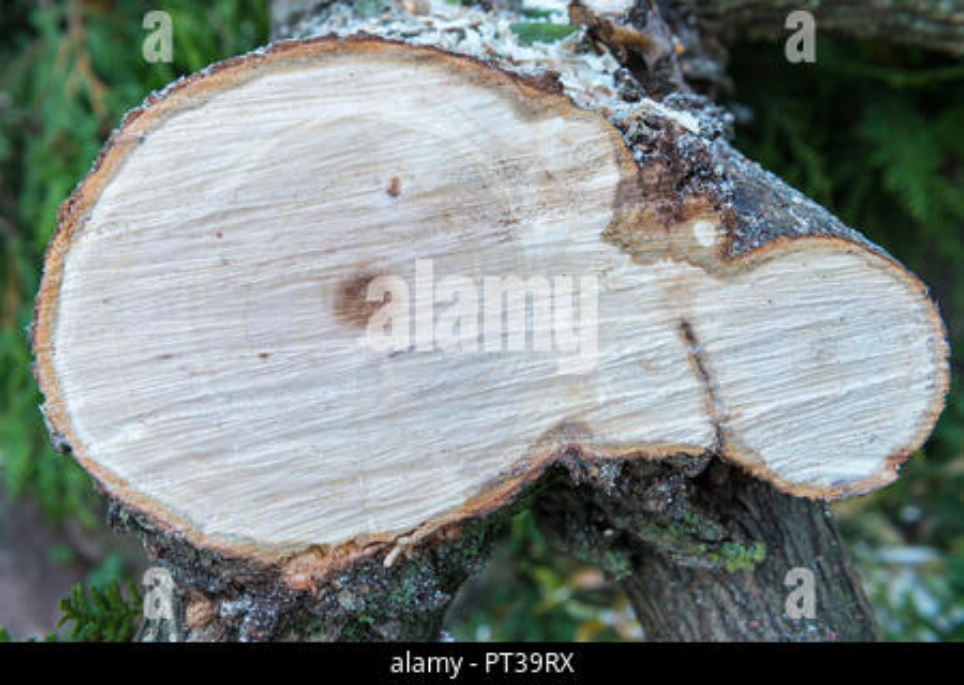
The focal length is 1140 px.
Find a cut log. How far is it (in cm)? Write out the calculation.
Position in the image: (395, 328)
Edges: (48, 277), (941, 347)
Apparent size = √((941 − 48)² + (347 − 277)²) = 896 px
True size ≈ 32.0 cm
Depth = focal length × true size / apparent size = 1140 × 32.0 / 896 = 40.7 cm
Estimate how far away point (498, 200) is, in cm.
40.3
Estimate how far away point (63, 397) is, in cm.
40.4
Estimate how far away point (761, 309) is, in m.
0.421
